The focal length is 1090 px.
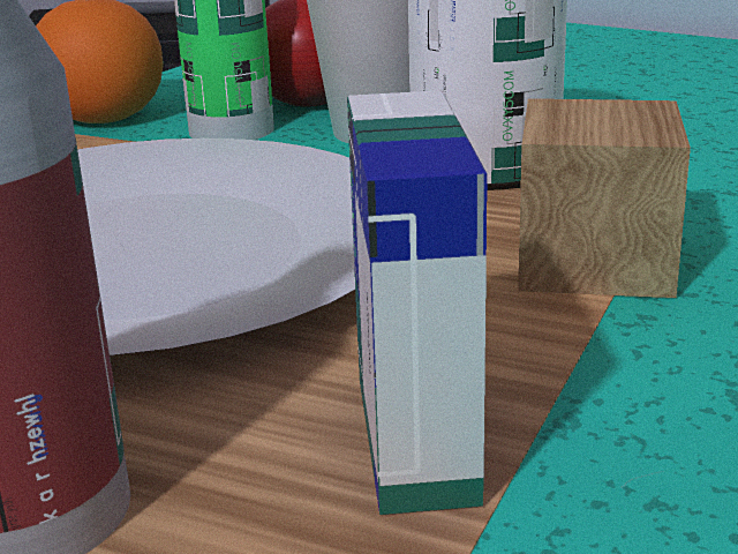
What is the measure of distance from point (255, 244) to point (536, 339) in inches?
5.32

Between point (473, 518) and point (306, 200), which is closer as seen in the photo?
point (473, 518)

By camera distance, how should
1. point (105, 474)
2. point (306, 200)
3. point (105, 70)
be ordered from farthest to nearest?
point (105, 70) > point (306, 200) > point (105, 474)

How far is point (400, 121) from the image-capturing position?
0.292 m

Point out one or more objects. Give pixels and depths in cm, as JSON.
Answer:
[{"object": "box", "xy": [420, 298], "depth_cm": 26.8}, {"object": "block", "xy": [602, 196], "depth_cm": 39.5}]

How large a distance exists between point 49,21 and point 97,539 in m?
0.395

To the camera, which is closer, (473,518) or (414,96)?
(473,518)

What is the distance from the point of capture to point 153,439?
0.333 m

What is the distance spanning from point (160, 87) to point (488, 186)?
0.285m

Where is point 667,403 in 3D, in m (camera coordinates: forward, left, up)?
(0.342, -0.094, -0.040)

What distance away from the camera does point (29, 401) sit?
0.853 ft

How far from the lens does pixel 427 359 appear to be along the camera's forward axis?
0.275 metres

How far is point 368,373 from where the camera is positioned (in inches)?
11.90

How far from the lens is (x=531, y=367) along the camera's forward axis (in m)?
0.364

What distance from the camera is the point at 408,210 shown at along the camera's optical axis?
0.845 ft

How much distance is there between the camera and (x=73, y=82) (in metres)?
0.599

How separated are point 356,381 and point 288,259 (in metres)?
0.096

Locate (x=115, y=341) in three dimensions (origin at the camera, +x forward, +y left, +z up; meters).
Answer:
(0.363, 0.084, -0.021)
